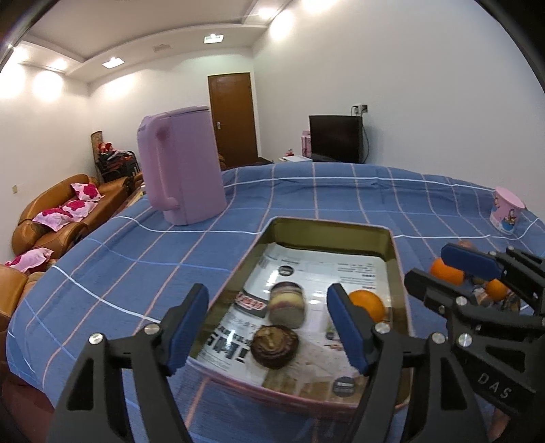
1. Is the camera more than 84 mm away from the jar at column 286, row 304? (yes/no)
yes
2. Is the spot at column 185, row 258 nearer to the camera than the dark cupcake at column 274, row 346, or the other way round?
the dark cupcake at column 274, row 346
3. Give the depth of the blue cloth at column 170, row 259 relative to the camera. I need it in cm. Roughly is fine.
27 cm
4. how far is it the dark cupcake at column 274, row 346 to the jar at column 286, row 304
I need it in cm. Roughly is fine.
4 cm
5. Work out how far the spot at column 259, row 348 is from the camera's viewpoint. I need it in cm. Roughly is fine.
14 cm
